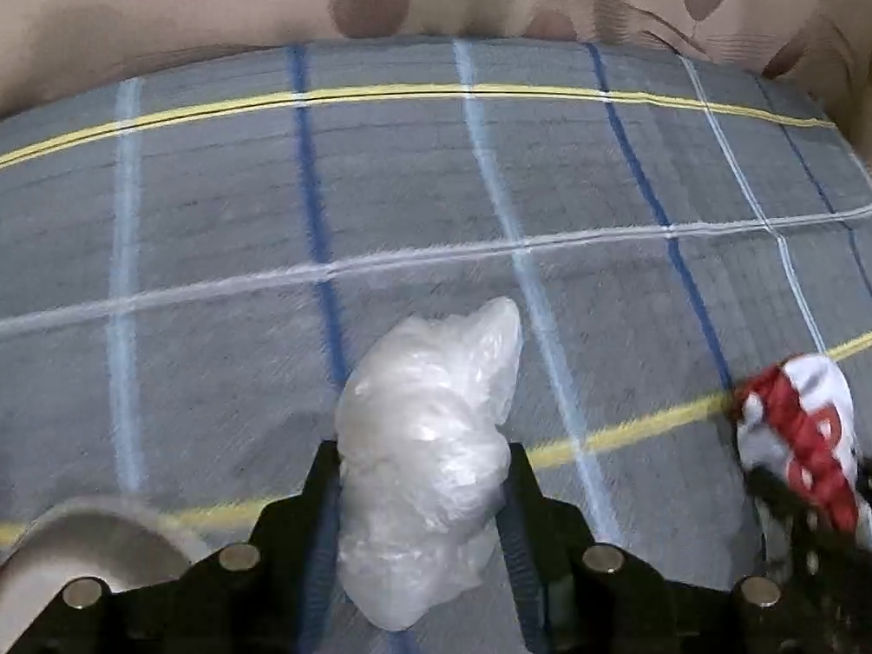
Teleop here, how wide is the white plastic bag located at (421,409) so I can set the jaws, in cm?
3.9 cm.
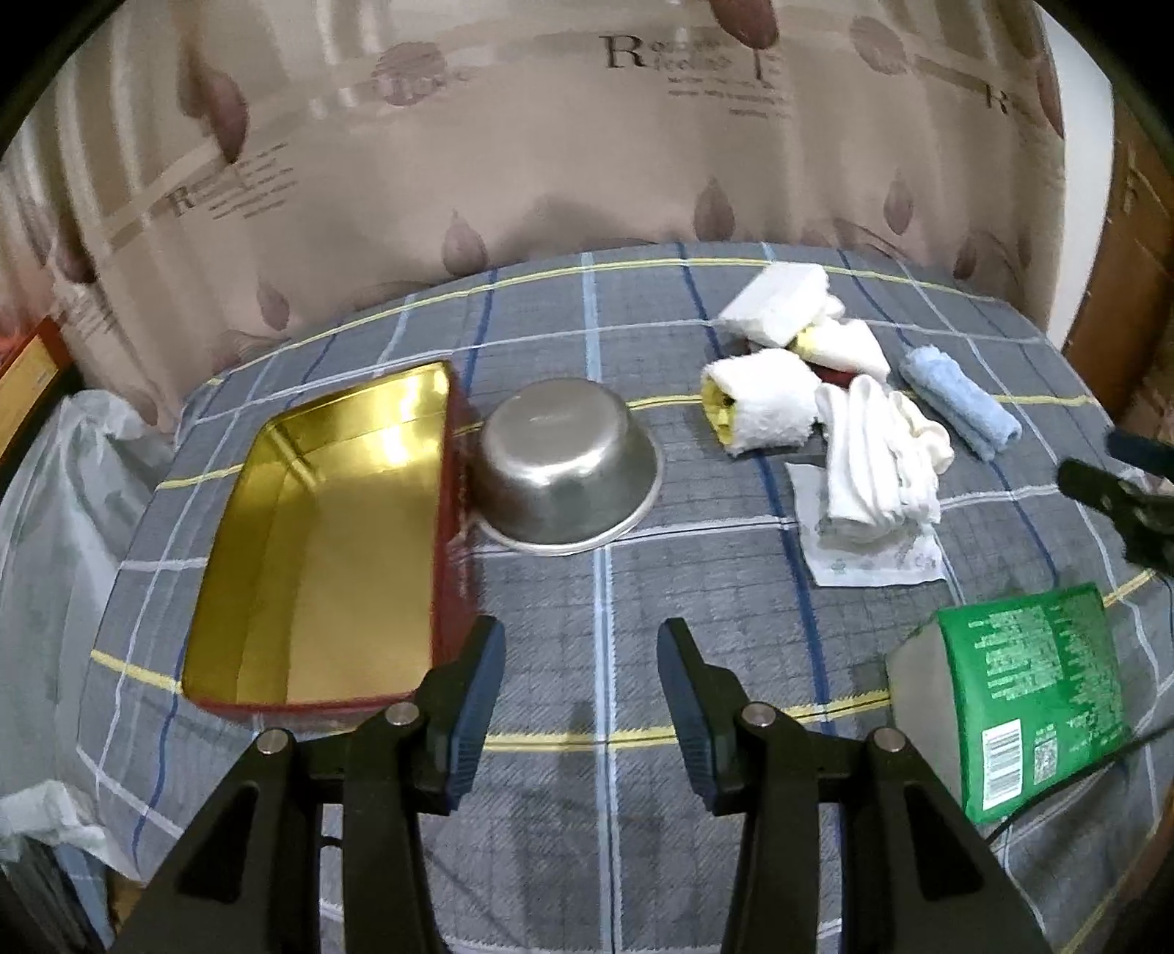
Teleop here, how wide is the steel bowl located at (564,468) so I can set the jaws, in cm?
10.7 cm.
